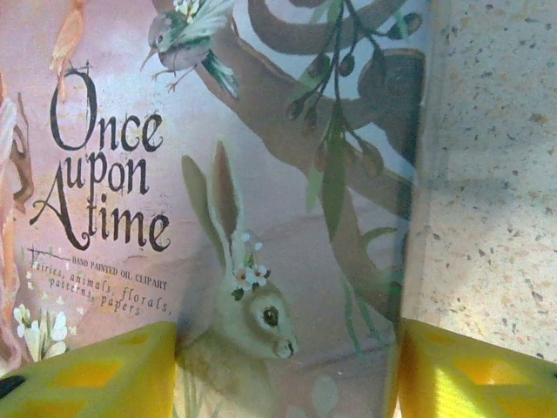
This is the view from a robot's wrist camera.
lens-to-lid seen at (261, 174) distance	3.1 inches
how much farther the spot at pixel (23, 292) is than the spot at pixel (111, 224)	1.0 inches
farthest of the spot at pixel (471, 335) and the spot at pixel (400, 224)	The spot at pixel (471, 335)
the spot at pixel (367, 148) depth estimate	2.7 inches
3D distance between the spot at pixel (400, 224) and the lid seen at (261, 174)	1.3 inches
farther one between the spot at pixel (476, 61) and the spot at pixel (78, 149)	The spot at pixel (476, 61)
